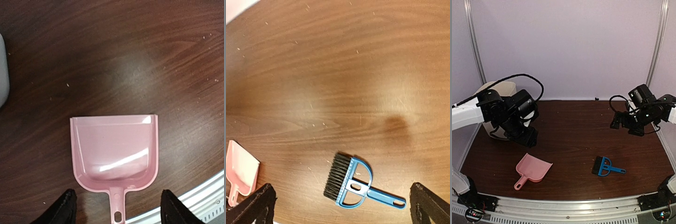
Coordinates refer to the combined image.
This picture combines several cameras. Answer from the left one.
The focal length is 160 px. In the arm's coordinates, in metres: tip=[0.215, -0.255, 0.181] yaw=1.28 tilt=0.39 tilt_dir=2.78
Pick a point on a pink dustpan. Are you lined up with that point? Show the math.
Pink dustpan: at (113, 149)
Spot straight below the gripper: (115, 144)
Offset right in the picture ≈ -0.003 m
Offset up in the picture ≈ -0.009 m
Picture right, in the arm's axes = (cos(yaw), sin(yaw)) = (cos(1.28), sin(1.28)) = (0.287, 0.958)
Picture up, in the arm's axes = (-sin(yaw), cos(yaw)) = (-0.958, 0.287)
Move = offset right · picture right + offset up · picture up = -0.003 · (0.287, 0.958) + (-0.009) · (-0.958, 0.287) = (0.008, -0.005) m
New position = tip + move = (0.215, -0.255) + (0.008, -0.005) = (0.223, -0.260) m
Length of the move = √(0.008² + (-0.005)²) = 0.009 m
Lined up (within 0.02 m)? 0.009 < 0.02, so yes
